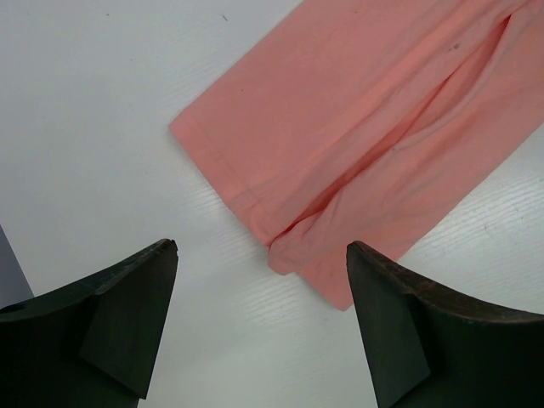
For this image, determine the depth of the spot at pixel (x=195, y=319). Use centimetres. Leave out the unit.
31.9

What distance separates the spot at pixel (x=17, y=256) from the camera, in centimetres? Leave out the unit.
32.2

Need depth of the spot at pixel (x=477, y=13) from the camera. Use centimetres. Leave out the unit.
27.3

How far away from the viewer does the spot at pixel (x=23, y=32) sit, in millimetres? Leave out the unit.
302

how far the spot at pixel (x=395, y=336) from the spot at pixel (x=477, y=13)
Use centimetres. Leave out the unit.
29.9

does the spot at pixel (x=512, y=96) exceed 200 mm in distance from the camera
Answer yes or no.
yes

